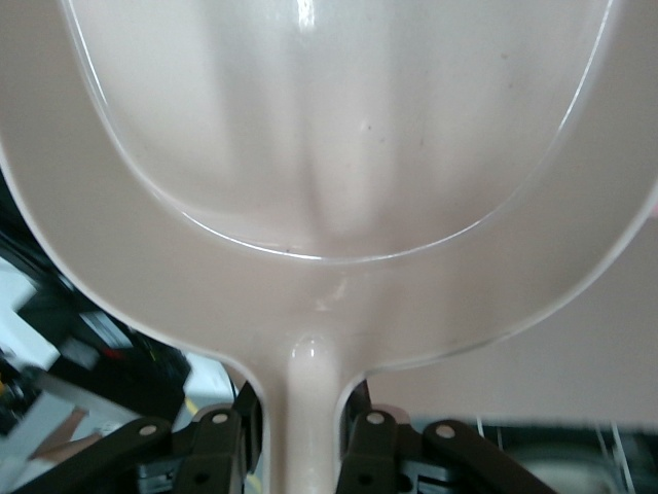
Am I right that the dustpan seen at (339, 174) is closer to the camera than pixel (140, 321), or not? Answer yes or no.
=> no
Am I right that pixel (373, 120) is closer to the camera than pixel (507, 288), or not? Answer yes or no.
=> no
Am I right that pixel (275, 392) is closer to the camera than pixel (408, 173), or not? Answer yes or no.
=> yes
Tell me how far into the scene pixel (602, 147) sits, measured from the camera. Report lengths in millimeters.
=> About 142mm from the camera.
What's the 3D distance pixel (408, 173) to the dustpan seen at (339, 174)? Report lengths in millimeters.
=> About 31mm, straight-line.
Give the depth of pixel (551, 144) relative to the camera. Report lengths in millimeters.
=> The depth is 159mm.
